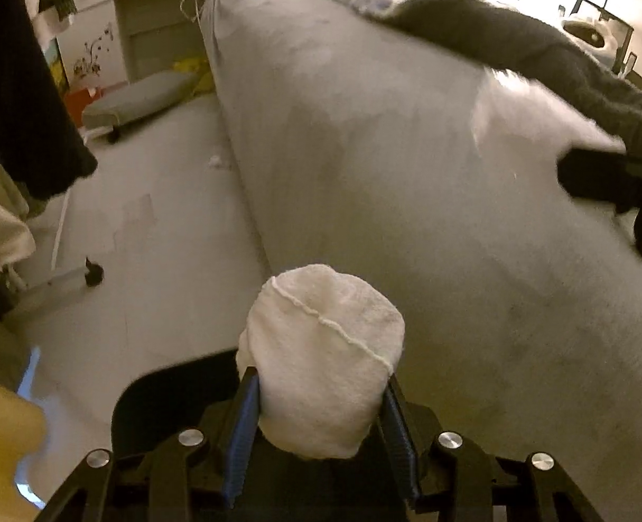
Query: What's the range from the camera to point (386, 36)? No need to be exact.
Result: The z-distance from the camera to point (386, 36) is 0.38m.
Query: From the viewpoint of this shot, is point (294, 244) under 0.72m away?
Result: Yes.
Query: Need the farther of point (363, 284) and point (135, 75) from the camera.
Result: Comparing how far point (363, 284) and point (135, 75) are from the camera, the farther is point (135, 75).
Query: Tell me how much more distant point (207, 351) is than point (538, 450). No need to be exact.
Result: In this image, point (207, 351) is behind point (538, 450) by roughly 0.44m.
